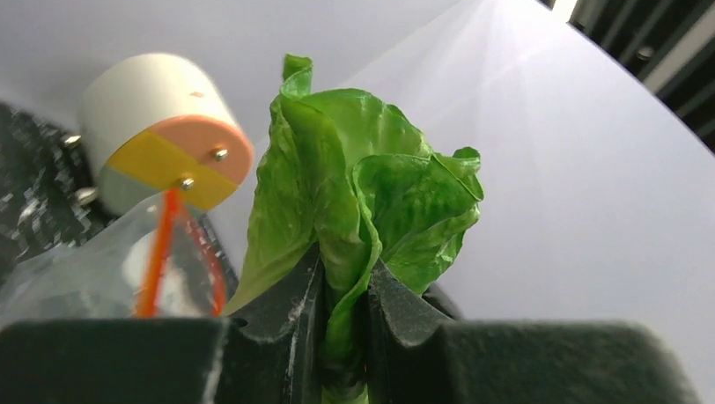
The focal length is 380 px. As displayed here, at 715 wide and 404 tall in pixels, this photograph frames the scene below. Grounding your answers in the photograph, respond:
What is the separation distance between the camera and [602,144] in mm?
789

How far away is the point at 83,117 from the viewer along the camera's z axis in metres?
0.589

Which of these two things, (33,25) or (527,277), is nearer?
(33,25)

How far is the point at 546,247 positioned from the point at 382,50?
605mm

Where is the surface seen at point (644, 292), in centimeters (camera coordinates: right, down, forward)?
(53.5, 16.9, 70.9)

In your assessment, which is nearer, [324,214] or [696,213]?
[324,214]

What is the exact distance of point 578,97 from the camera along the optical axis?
824 millimetres

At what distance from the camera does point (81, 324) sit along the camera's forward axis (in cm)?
3.3

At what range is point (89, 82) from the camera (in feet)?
2.038

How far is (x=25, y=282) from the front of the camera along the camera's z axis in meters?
0.411

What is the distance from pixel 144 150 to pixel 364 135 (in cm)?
50.7

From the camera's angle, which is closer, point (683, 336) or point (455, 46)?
point (683, 336)

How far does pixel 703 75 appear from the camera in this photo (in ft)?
7.136

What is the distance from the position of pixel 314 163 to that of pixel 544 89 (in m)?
0.873

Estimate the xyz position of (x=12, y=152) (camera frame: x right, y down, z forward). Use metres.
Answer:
(-0.479, -0.069, 0.513)

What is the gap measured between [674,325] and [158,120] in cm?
92.7

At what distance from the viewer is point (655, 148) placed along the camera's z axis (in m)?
0.763

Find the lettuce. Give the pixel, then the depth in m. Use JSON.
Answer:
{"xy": [361, 179], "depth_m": 0.122}
